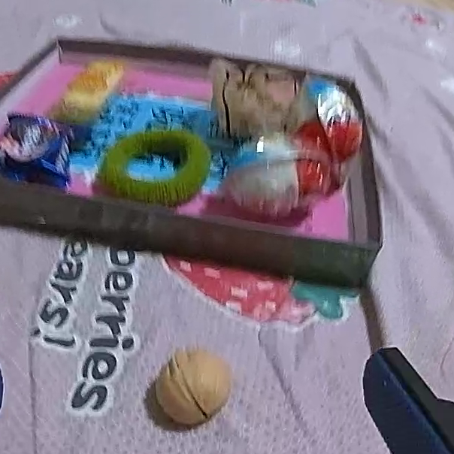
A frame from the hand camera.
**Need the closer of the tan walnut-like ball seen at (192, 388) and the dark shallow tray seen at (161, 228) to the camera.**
The tan walnut-like ball.

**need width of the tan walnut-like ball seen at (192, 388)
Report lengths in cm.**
3.2 centimeters.

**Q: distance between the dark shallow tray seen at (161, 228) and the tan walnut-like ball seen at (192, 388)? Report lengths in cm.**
11.1 centimeters.

